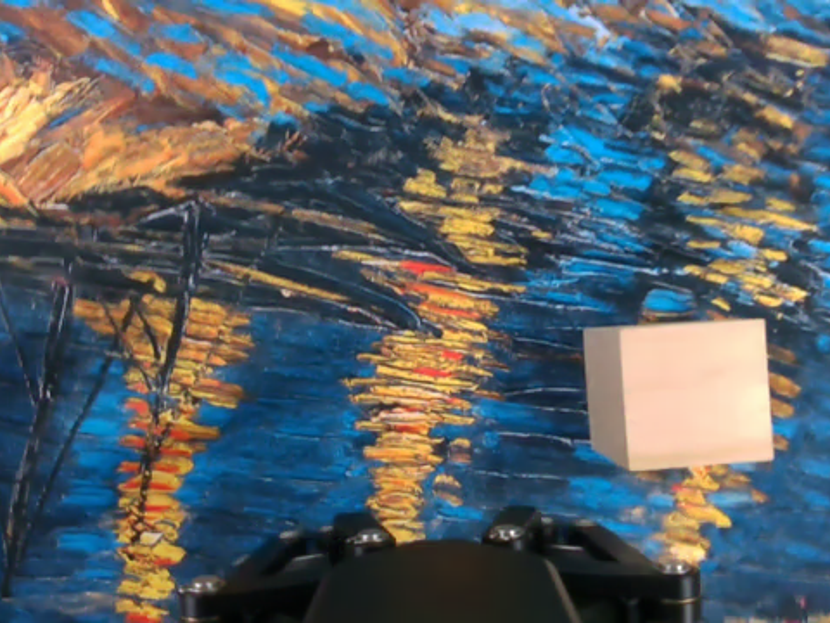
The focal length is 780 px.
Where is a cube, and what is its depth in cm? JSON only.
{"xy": [676, 372], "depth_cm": 32.4}
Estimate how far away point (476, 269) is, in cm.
37.8
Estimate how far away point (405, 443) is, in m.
0.375
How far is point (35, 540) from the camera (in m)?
0.361
